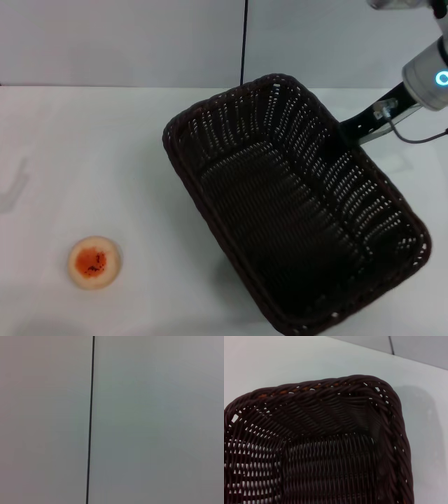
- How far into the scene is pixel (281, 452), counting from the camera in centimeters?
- 32.5 cm
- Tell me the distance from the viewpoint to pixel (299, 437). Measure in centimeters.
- 32.3 cm
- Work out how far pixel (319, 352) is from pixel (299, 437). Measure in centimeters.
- 15.3 cm
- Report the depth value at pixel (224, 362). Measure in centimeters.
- 44.6 cm
